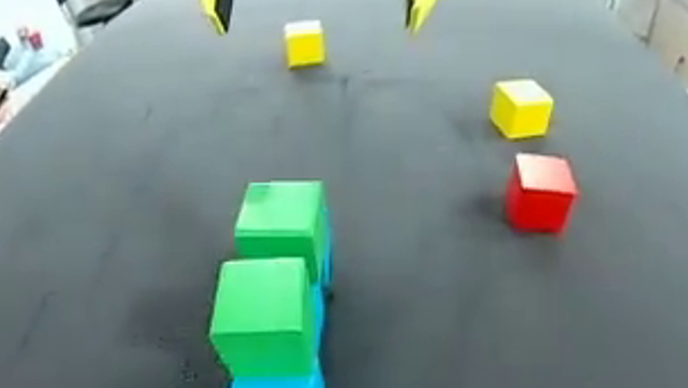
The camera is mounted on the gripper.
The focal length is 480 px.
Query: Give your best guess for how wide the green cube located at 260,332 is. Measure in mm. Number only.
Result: 32
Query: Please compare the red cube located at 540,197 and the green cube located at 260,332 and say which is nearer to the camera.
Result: green cube
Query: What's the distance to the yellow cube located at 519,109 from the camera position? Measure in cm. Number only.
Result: 28.8
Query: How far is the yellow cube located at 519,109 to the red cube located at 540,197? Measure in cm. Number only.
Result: 8.7
